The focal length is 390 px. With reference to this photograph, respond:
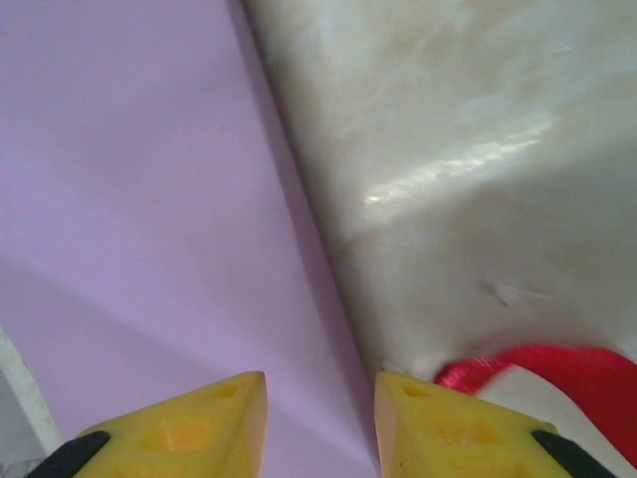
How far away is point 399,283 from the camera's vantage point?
4.96 inches

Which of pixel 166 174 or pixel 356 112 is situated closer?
pixel 356 112

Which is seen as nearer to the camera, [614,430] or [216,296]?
[614,430]

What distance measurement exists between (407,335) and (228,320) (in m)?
0.079

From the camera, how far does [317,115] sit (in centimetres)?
12.4

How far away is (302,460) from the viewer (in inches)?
6.83

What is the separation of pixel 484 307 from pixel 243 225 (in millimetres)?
89

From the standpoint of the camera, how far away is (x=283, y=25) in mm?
120

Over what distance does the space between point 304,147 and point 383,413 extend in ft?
0.278

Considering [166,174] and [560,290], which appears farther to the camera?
[166,174]

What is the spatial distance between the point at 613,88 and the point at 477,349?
0.248ft

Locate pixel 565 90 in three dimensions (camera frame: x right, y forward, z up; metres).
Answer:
(0.055, 0.086, 0.034)

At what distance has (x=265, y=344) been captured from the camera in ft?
0.537

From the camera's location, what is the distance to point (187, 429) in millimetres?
72

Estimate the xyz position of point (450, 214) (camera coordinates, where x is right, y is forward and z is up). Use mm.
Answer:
(37, 110, 8)

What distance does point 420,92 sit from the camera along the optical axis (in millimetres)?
104

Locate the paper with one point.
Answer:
[130, 199]

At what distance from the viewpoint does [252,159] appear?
140mm
